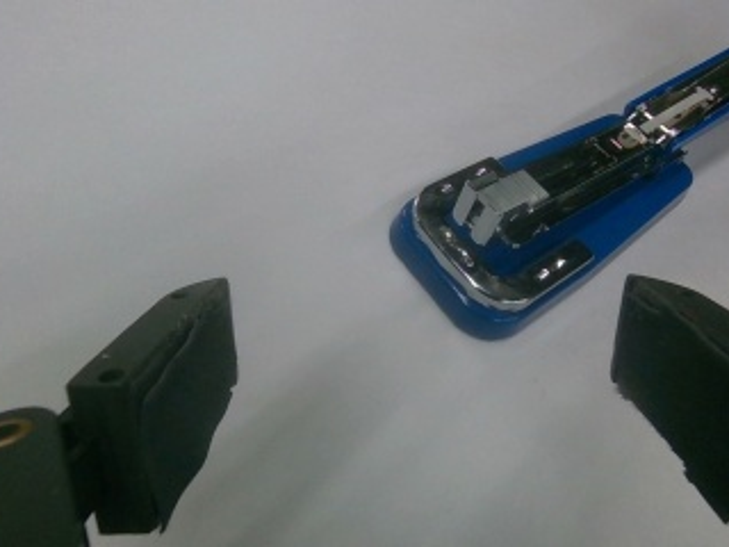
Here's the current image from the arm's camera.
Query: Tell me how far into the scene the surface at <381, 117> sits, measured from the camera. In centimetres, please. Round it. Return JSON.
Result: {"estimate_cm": 21}
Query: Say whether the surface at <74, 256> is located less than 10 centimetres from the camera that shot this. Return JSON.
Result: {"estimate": false}
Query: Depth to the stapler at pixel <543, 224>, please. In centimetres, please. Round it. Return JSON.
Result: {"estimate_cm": 15}
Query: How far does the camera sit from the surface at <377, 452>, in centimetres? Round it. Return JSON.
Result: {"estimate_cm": 14}
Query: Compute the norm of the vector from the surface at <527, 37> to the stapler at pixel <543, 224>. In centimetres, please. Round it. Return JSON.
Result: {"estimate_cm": 16}
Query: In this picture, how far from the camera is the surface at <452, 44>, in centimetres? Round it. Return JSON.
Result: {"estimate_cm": 25}
